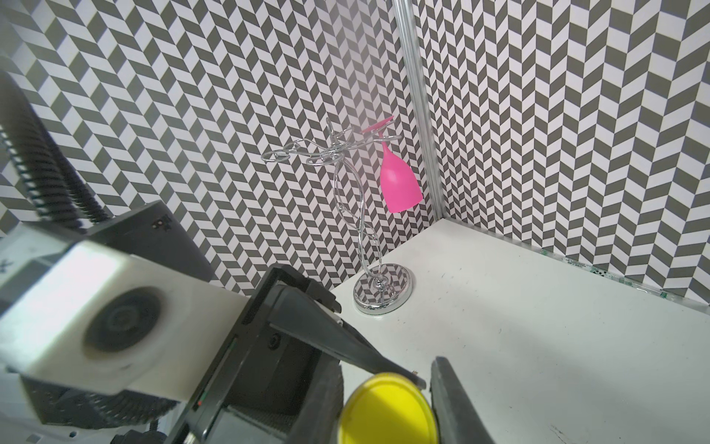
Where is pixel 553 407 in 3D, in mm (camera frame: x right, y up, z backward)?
(240, -218, -327)

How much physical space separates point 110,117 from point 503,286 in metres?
0.791

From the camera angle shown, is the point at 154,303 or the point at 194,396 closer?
the point at 154,303

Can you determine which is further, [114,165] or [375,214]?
[375,214]

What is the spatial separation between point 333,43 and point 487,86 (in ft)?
1.141

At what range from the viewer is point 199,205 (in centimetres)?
52.5

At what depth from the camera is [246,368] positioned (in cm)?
11.8

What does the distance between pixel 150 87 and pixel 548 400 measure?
0.786 m

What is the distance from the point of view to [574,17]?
350 mm

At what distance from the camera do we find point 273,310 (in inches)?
5.13

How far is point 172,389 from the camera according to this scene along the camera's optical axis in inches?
4.20

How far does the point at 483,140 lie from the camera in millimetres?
572

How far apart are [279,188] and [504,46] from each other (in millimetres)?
527

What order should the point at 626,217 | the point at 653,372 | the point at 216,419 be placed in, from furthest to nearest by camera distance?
the point at 626,217, the point at 653,372, the point at 216,419

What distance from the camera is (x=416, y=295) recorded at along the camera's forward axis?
56.4cm

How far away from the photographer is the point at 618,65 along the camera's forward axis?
13.26 inches

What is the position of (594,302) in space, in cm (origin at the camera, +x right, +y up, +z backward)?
(39.4, -11.7, -43.8)

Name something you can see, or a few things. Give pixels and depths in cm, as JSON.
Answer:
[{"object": "yellow lid", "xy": [385, 413], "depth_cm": 8.3}]
